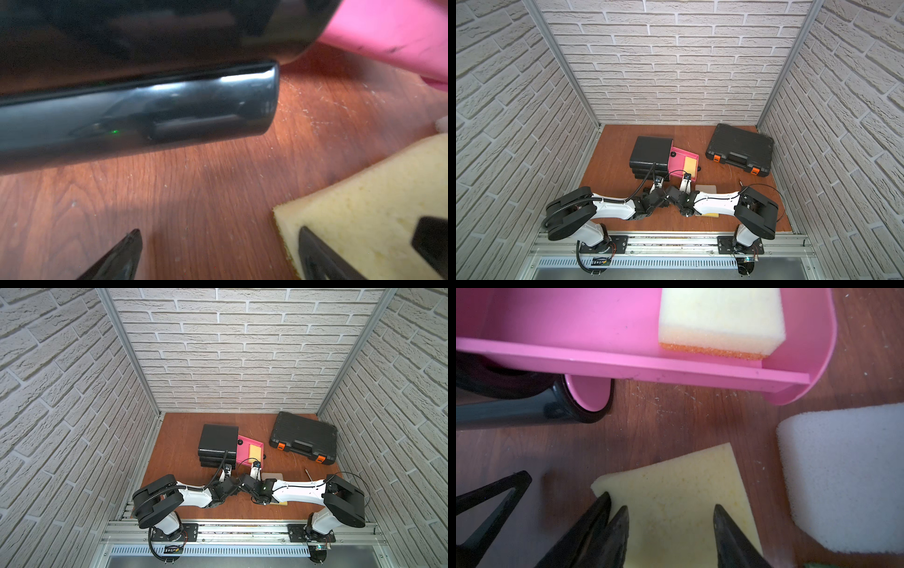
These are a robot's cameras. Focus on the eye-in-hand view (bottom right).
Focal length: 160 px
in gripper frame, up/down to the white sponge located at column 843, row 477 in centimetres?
2.4 cm up

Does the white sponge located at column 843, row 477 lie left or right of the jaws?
Right

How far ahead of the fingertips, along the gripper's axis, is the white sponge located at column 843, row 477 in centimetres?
Approximately 0.6 cm

